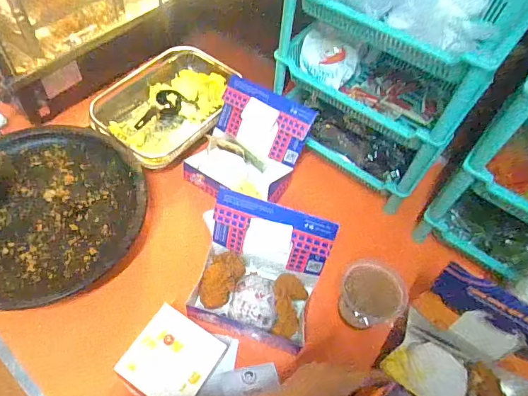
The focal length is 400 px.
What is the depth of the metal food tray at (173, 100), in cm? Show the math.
Opposite edges: (120, 142), (218, 60)
Physical size: about 27.0 cm
Size in the image = sqrt((218 - 120)^2 + (142 - 60)^2) = 128 px
Depth = focal length * physical size / size in the image = 400 * 27.0 / 128 = 84.4 cm
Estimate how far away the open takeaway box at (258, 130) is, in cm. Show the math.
Opposite edges: (264, 87), (214, 196)
Physical size: about 21.7 cm
Size in the image = sqrt((264 - 214)^2 + (196 - 87)^2) = 120 px
Depth = focal length * physical size / size in the image = 400 * 21.7 / 120 = 72.3 cm
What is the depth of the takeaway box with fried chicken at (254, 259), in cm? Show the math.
Opposite edges: (277, 204), (236, 338)
Physical size: about 20.6 cm
Size in the image = sqrt((277 - 236)^2 + (338 - 204)^2) = 140 px
Depth = focal length * physical size / size in the image = 400 * 20.6 / 140 = 58.9 cm
